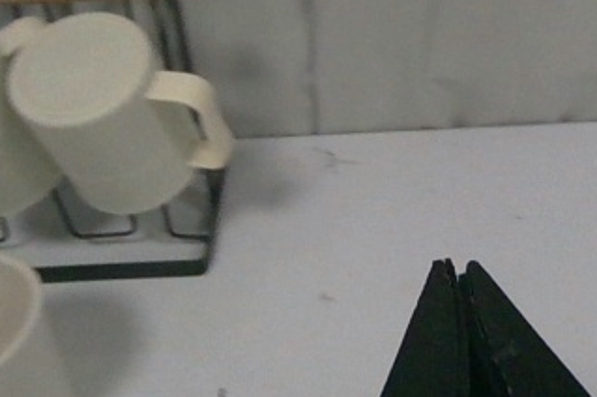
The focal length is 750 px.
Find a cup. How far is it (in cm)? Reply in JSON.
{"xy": [113, 117], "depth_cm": 37.7}
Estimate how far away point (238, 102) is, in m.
0.581
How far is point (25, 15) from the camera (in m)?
0.454
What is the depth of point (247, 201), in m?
0.543
